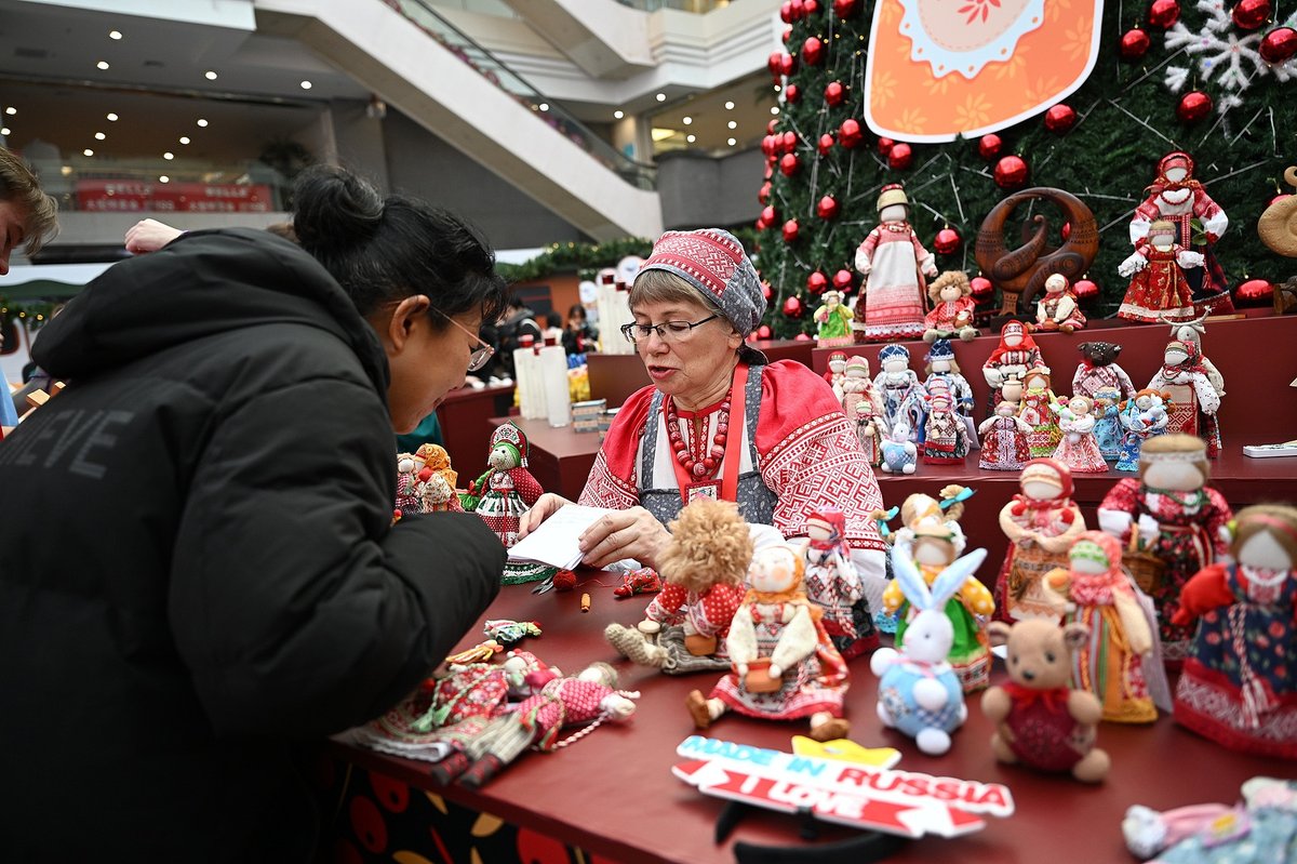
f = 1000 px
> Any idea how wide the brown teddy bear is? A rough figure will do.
9cm
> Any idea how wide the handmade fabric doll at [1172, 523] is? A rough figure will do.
12cm
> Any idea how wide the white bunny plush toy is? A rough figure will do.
7cm
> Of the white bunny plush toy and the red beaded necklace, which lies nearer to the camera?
the white bunny plush toy
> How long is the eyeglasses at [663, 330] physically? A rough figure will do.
14cm
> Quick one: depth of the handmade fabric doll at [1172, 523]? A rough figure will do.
92cm
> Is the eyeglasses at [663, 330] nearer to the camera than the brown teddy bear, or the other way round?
the brown teddy bear
